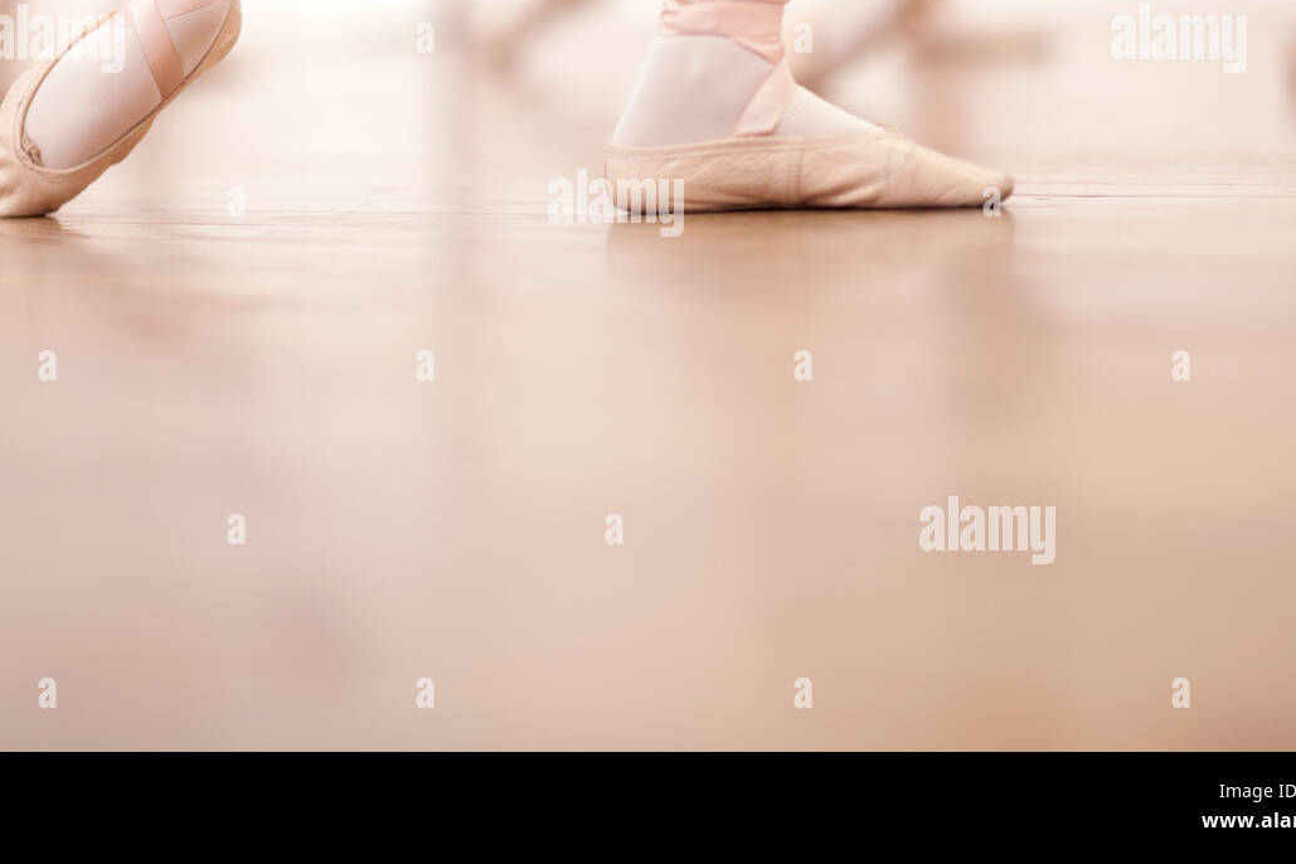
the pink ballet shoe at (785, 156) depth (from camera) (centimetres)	130.9
